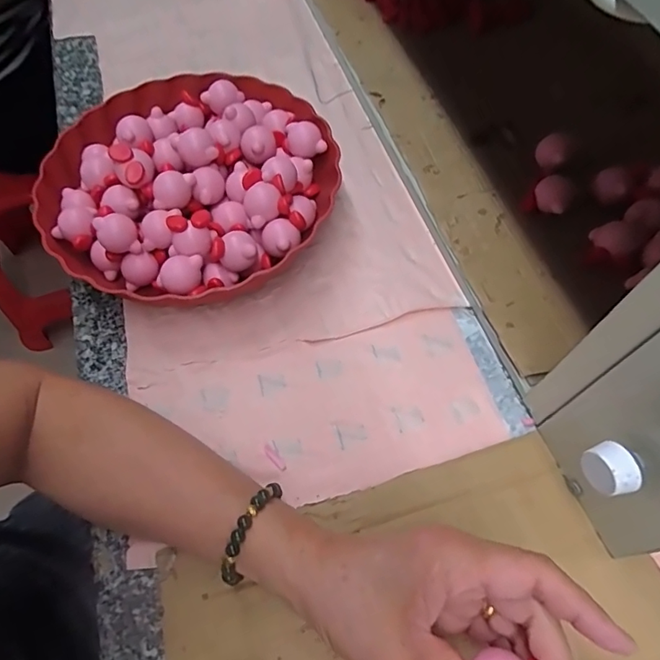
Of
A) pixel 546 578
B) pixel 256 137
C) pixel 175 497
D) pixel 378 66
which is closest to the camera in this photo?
pixel 546 578

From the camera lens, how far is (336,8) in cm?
59.5

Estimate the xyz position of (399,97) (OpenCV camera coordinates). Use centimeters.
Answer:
(6.6, -22.8, 49.9)

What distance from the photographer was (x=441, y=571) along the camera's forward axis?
223mm

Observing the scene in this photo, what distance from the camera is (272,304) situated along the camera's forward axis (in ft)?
1.286

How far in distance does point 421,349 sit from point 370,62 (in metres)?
0.329

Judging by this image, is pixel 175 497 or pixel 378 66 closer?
pixel 175 497

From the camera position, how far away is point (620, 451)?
0.828 ft

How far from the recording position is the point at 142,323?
38.3 cm

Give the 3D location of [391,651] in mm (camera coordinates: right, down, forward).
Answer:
(27, 144, 218)

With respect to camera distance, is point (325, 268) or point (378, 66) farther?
point (378, 66)

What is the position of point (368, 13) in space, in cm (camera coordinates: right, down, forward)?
(4.1, -36.0, 57.9)

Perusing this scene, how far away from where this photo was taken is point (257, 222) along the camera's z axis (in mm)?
369

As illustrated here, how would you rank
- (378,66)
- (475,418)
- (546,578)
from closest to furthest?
1. (546,578)
2. (475,418)
3. (378,66)

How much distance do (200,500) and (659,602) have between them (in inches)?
10.54

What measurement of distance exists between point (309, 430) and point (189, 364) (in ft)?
0.342

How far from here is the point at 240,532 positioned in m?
0.254

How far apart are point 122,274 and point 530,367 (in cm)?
31.2

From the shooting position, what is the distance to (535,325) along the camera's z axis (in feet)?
1.211

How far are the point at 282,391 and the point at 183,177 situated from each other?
0.183 m

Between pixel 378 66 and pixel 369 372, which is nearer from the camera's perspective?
pixel 369 372

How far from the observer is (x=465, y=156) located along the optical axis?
46.4cm

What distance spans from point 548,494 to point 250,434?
7.69 inches
